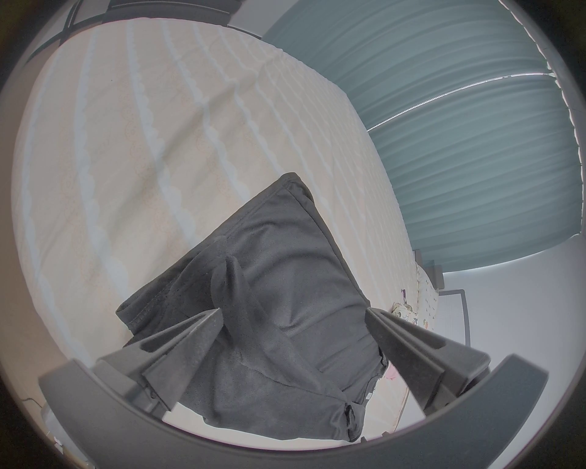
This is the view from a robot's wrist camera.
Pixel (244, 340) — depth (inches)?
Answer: 5.4
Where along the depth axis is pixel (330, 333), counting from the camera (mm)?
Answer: 232
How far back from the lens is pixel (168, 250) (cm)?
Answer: 11.8
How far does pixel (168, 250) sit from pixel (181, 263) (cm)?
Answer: 1.8
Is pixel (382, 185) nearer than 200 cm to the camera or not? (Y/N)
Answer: Y
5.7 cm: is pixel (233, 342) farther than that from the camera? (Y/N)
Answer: Y
